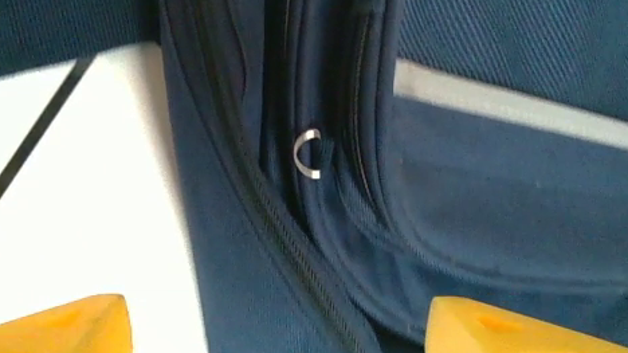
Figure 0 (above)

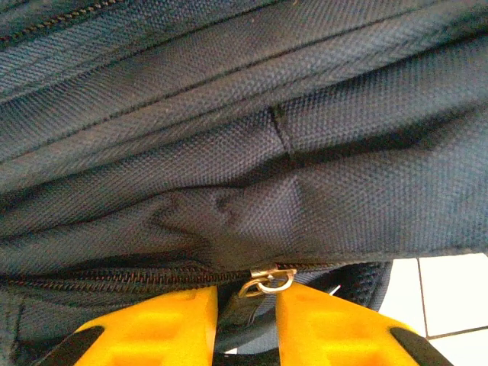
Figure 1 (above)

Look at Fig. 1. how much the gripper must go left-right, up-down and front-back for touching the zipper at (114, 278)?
4.0cm left, 0.6cm up, 0.0cm forward
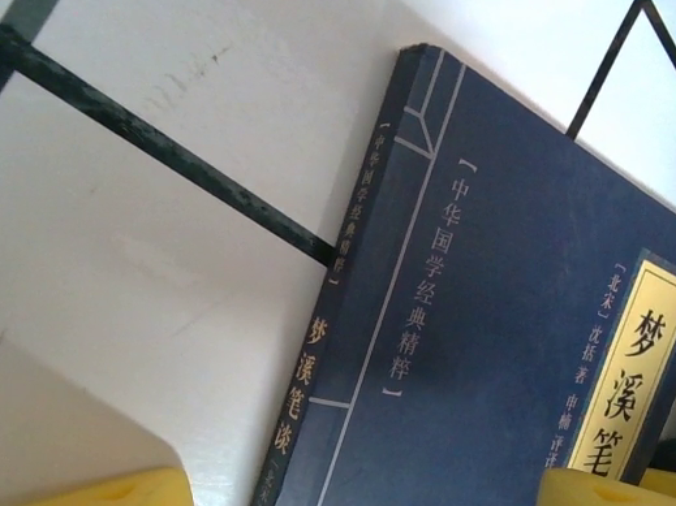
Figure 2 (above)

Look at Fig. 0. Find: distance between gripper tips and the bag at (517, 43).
13.2cm
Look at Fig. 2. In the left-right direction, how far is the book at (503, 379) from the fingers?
3.2cm right
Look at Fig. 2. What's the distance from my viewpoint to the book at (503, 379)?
11.8cm
